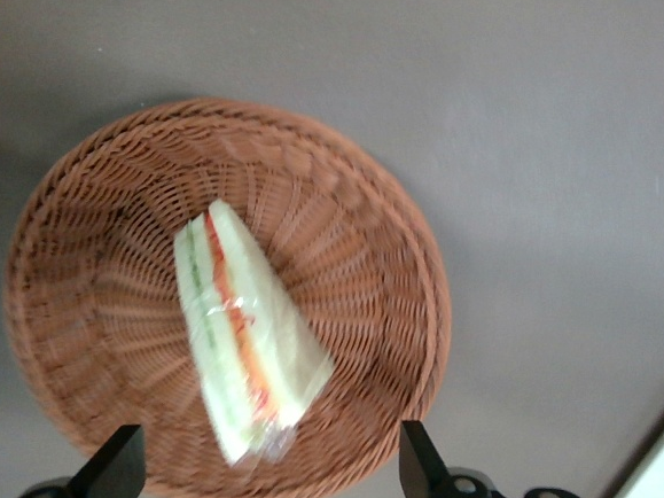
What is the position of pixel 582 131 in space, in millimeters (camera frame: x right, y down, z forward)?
(177, -83, 314)

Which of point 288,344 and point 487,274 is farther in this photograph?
point 487,274

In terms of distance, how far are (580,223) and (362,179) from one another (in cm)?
17.6

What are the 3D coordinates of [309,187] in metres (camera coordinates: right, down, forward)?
(-0.016, -0.043, 0.312)

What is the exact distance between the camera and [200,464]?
342 millimetres

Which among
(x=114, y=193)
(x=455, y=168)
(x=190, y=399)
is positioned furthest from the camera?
(x=190, y=399)

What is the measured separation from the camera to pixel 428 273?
28.7 cm

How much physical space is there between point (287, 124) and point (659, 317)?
0.324 m

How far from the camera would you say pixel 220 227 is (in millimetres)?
284

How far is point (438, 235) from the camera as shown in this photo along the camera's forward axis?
0.332 meters

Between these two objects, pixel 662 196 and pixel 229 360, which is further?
pixel 662 196

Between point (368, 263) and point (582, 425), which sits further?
point (582, 425)

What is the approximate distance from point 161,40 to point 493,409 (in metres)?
0.377

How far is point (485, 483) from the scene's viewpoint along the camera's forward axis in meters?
0.105

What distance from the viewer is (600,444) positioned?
0.374 metres

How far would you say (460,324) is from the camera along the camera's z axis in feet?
1.143

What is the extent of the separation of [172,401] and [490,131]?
31.5 cm

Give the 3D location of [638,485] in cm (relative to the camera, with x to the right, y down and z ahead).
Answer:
(26.8, 20.7, 38.1)

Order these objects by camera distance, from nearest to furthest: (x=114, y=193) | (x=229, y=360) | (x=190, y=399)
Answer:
(x=229, y=360)
(x=114, y=193)
(x=190, y=399)

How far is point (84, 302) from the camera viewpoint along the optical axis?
32.4 cm

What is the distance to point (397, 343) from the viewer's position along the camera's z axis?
1.066 feet

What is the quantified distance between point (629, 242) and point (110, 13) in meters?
0.403

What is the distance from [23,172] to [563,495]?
371 mm
